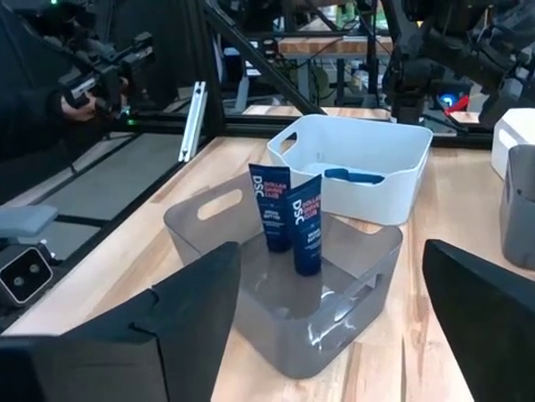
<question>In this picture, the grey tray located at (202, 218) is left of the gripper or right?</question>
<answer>left</answer>
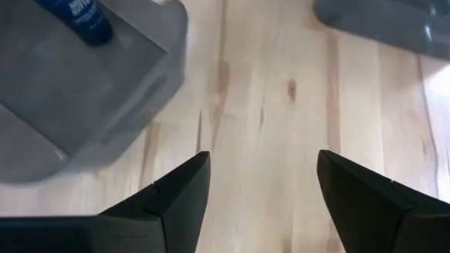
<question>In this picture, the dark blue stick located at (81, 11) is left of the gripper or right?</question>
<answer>left</answer>
